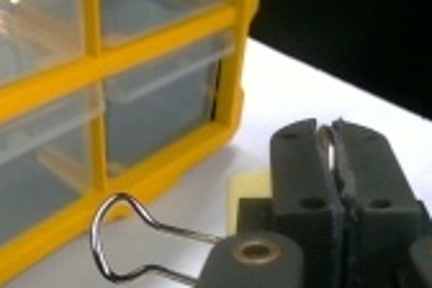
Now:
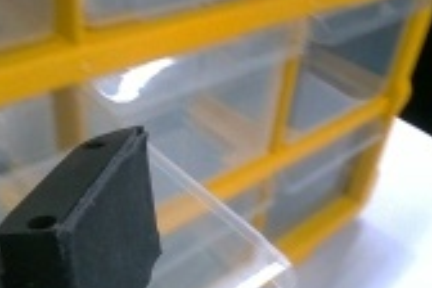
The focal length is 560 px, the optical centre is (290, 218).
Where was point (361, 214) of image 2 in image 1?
[233, 140]
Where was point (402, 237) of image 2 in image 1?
hidden
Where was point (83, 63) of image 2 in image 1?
out of view
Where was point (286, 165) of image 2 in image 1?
[116, 72]
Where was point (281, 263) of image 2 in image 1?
out of view
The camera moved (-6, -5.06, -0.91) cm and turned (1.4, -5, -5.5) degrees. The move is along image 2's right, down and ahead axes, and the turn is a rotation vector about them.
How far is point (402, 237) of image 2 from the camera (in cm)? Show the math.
Match in image 1: hidden, so can't triangulate
Depth by eye ~ 47.5 cm
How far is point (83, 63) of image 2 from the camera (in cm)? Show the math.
Match in image 1: out of view, so can't triangulate
Depth by eye ~ 17.9 cm
